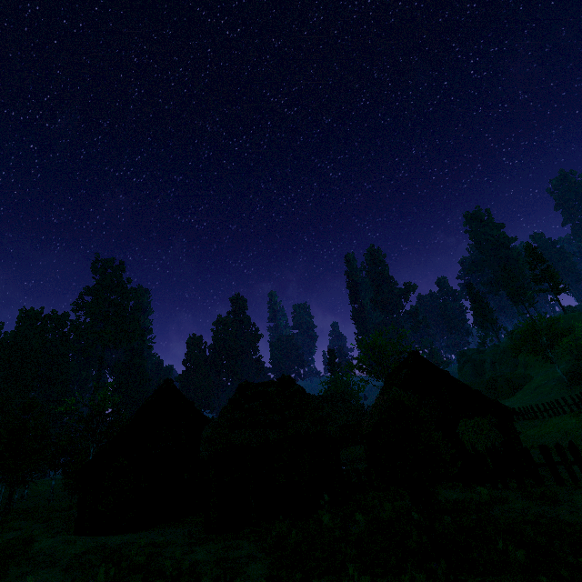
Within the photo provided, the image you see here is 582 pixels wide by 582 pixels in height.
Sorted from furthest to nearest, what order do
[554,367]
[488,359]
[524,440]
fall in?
1. [488,359]
2. [554,367]
3. [524,440]

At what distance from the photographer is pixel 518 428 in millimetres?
27469

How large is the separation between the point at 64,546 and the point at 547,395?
2092 inches

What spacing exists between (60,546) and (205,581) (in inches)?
320

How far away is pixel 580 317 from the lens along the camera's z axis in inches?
2035

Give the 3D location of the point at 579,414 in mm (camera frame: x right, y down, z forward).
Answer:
(23673, 10103, 23859)

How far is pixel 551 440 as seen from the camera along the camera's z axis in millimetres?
23641

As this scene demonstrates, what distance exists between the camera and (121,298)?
79.2 metres

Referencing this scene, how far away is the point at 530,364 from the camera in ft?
182

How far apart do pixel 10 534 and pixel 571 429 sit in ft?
130

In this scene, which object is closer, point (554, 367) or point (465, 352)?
point (554, 367)

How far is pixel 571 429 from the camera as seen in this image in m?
23.0

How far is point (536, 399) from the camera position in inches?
1604

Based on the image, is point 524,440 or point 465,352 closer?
point 524,440

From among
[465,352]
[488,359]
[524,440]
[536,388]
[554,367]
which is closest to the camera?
[524,440]

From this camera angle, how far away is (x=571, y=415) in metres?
24.5

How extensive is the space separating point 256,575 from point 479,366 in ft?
246

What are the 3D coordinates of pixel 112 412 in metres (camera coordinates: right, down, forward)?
(-26.02, 17.68, 42.38)

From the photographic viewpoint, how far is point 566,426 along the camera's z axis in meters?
23.7

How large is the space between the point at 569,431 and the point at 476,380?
4057cm

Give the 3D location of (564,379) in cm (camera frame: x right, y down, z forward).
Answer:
(3633, 1179, 3869)

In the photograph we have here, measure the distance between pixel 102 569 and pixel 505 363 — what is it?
73487mm
